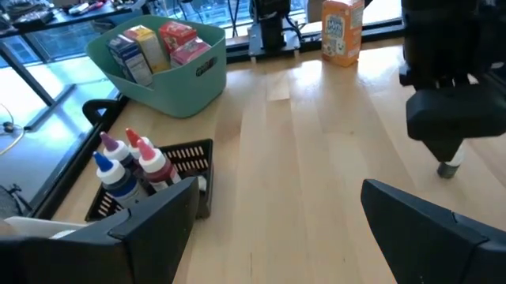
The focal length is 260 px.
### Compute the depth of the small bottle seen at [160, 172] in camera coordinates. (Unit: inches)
12.0

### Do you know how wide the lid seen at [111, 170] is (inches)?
1.0

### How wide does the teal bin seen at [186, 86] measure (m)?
0.294

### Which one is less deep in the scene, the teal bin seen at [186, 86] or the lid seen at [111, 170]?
lid

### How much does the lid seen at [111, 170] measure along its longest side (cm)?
4.2

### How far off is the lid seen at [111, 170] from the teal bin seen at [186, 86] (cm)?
21.6

